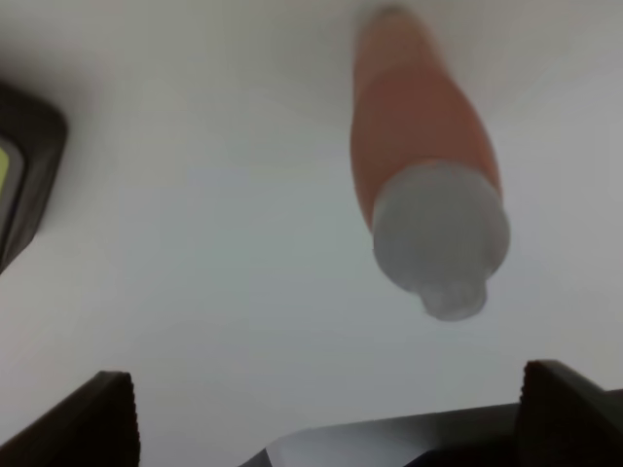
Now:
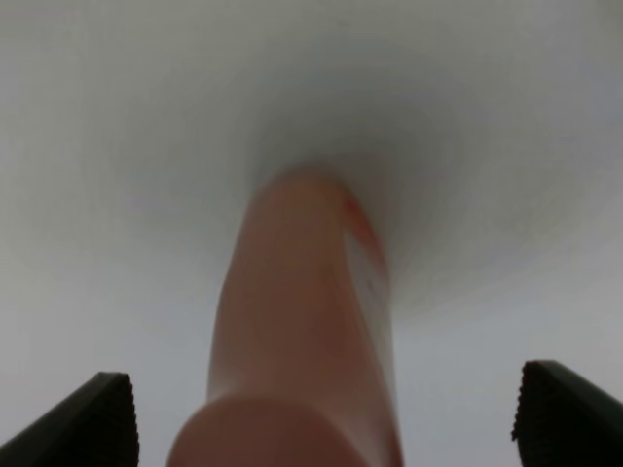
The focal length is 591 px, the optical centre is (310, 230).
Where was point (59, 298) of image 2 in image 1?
[213, 137]
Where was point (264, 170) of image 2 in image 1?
[365, 27]
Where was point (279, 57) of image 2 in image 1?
out of view
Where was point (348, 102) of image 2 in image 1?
out of view
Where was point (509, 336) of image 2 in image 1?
[540, 155]
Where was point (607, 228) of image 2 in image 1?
[610, 61]
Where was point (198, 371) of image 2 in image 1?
[308, 196]
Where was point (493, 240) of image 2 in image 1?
[528, 75]
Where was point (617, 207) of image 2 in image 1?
[616, 44]
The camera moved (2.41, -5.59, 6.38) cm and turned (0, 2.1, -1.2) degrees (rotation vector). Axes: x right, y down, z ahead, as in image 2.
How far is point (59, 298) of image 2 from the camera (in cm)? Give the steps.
Same point in image 1: (213, 137)
Lens distortion: small
Corrected for the turn = (213, 137) rotated by (0, -2.1, 1.2) degrees = (193, 134)
Disparity in y = 134 - 298 = -164 px
Pixels from centre = 134 - 230 = -96 px
Depth = (focal length × move down - pixels from centre × move ahead) / disparity = (591 × (-5.59) - (-96) × 6.38) / (-164) = (-3303.69 - (-612.48)) / (-164) = -2691.21 / (-164) = 16.4 cm
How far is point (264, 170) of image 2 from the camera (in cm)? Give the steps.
Same point in image 1: (365, 27)
Lens distortion: small
Corrected for the turn = (365, 27) rotated by (0, -2.1, 1.2) degrees = (347, 29)
Disparity in y = 29 - 170 = -141 px
Pixels from centre = 29 - 230 = -201 px
Depth = (focal length × move down - pixels from centre × move ahead) / disparity = (591 × (-5.59) - (-201) × 6.38) / (-141) = (-3303.69 - (-1282.38)) / (-141) = -2021.31 / (-141) = 14.3 cm
